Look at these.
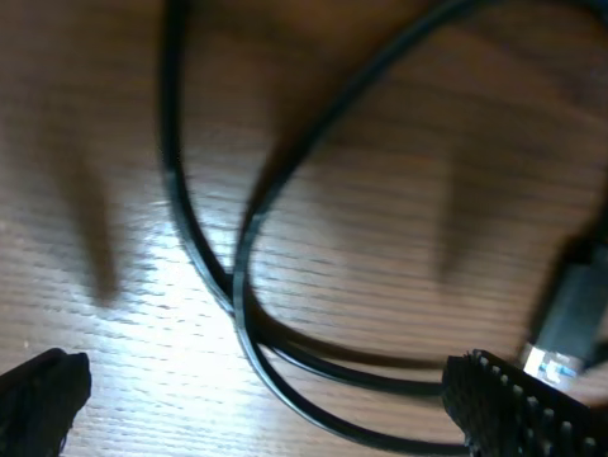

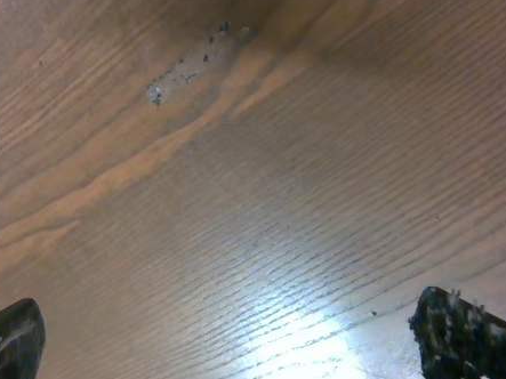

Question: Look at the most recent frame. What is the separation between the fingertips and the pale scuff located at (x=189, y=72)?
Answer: 7.8 in.

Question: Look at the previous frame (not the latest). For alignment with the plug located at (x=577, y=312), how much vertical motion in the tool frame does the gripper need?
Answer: 0.1 in up.

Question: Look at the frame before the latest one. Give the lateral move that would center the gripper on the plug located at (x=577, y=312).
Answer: 3.4 in right.

